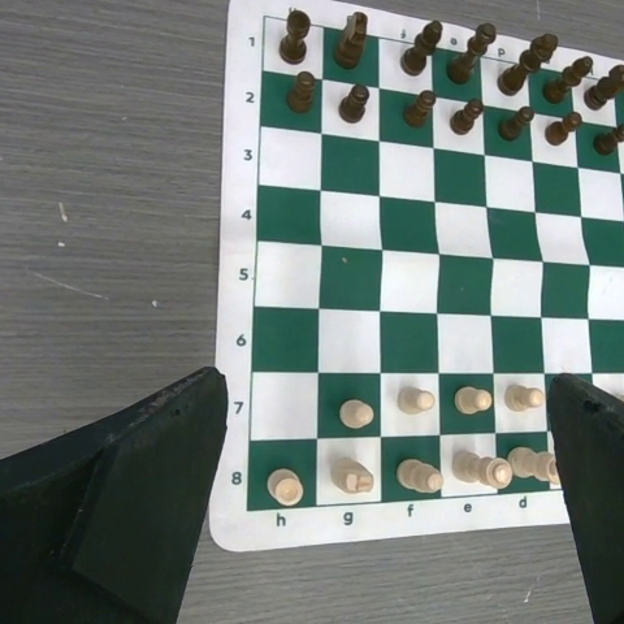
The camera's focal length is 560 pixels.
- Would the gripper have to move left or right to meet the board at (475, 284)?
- Right
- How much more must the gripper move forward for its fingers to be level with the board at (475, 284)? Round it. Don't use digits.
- Sixteen centimetres
